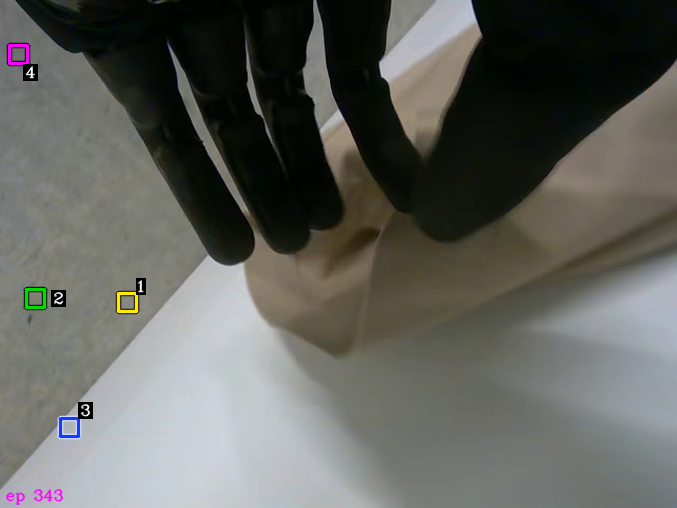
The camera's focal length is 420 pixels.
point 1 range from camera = 50.1 centimeters.
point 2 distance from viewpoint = 45.0 centimeters.
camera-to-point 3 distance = 42.4 centimeters.
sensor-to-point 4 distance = 43.8 centimeters.
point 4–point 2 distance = 26.1 centimeters.
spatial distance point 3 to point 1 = 14.5 centimeters.
